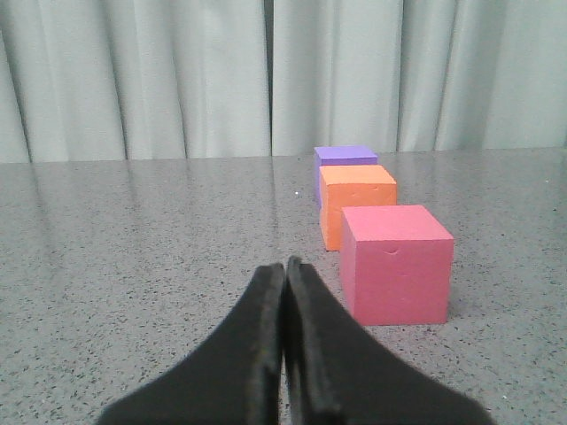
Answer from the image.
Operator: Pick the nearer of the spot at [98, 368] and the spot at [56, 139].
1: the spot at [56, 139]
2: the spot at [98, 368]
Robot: 2
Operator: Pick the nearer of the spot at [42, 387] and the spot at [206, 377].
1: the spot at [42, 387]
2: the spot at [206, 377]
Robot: 2
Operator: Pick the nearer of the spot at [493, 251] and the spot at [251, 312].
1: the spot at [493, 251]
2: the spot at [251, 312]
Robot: 2
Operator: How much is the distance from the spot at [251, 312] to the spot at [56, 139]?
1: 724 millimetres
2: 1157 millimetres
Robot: 1
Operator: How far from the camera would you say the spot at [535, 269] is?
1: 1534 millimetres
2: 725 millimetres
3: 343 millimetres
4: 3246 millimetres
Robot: 3
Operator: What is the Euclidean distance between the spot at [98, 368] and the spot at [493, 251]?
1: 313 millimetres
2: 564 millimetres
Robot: 1
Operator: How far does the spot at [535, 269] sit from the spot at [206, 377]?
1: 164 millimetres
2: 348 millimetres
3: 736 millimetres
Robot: 2
